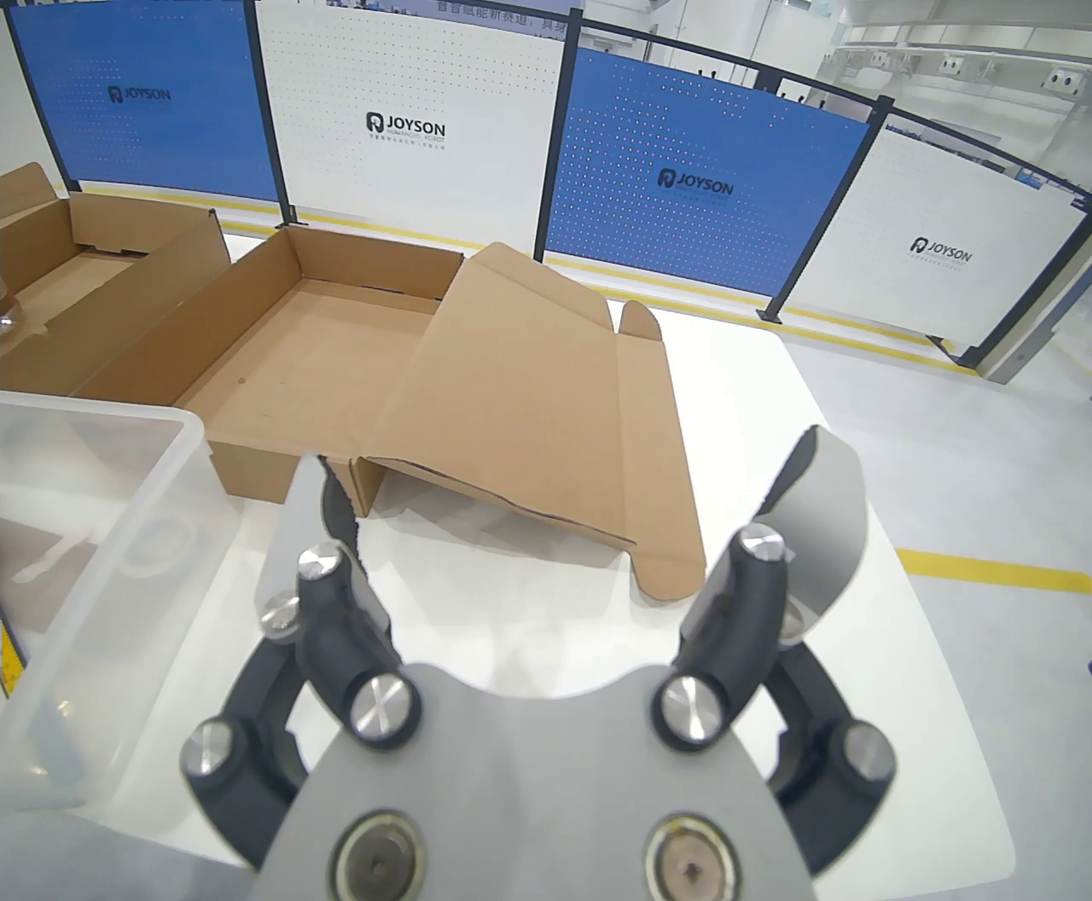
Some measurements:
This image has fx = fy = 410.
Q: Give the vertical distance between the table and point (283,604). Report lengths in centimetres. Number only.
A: 19.2
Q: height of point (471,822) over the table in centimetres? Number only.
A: 21.2
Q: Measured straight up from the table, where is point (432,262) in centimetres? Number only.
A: 5.1
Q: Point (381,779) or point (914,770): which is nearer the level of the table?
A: point (914,770)
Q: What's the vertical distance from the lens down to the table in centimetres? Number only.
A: 28.0
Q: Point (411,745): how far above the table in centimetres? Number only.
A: 20.9
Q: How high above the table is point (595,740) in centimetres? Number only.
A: 21.3
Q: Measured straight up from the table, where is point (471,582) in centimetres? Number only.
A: 0.0
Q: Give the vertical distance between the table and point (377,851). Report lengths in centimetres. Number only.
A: 21.1
